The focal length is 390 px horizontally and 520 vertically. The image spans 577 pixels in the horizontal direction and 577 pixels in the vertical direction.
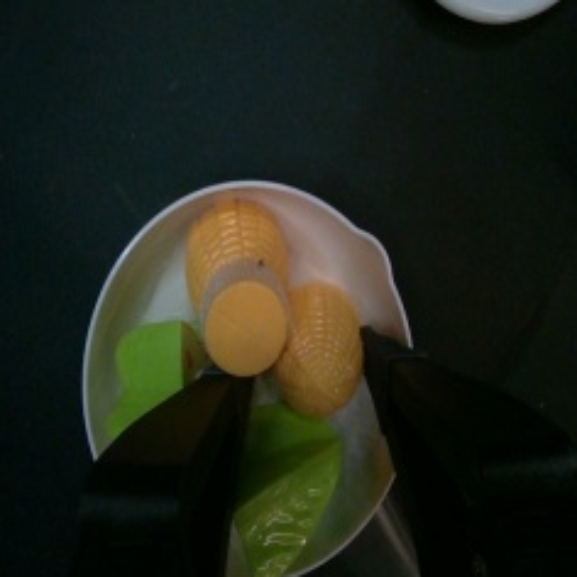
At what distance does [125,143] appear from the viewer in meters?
0.142

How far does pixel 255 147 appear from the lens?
0.144 metres

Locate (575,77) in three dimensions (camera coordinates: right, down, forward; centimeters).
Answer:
(10.9, -6.0, 14.4)

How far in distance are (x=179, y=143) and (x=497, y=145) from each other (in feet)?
0.399

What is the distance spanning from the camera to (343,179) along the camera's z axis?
147 millimetres

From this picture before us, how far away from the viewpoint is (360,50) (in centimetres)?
13.9

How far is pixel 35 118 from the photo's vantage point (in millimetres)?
139

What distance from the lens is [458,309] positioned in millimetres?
160

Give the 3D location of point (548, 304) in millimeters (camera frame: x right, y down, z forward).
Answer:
(112, 5, 162)

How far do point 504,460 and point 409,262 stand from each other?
0.295ft

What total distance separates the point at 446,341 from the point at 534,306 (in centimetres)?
3.9

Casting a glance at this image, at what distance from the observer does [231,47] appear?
0.137 m

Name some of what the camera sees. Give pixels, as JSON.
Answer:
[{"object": "corn", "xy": [272, 321]}, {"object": "small white bowl", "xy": [125, 297]}]

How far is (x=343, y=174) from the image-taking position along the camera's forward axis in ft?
0.482

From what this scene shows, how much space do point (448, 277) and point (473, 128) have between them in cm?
4.4
